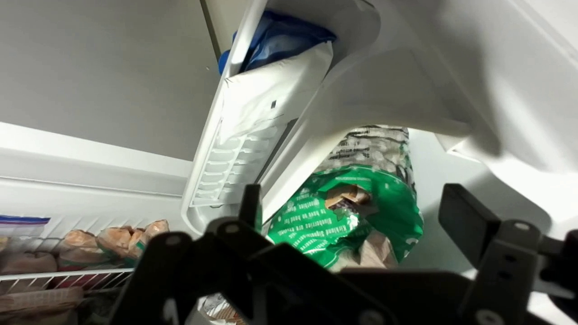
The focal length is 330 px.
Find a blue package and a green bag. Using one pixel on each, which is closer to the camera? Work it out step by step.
Blue package: at (286, 36), depth: about 37.6 cm
Green bag: at (352, 200), depth: about 26.3 cm
Comparison: 26.3 < 37.6
Closer to the camera: green bag
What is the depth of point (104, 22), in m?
0.81
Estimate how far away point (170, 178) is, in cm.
79.6
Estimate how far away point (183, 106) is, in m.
0.85
